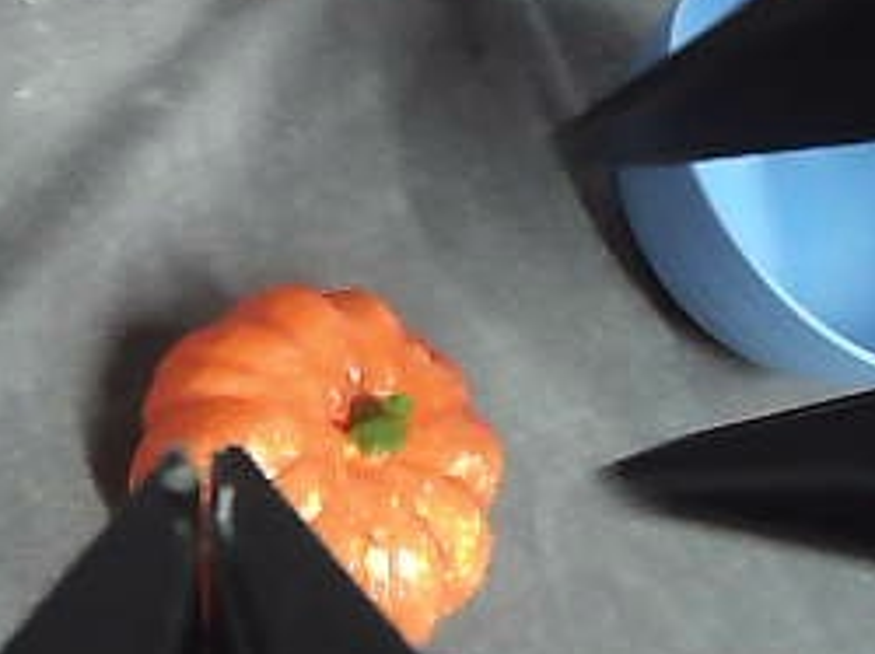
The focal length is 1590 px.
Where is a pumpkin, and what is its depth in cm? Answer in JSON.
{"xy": [327, 449], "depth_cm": 34.5}
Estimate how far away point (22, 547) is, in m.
0.35
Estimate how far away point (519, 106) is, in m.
0.49
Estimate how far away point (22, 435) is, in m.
0.37
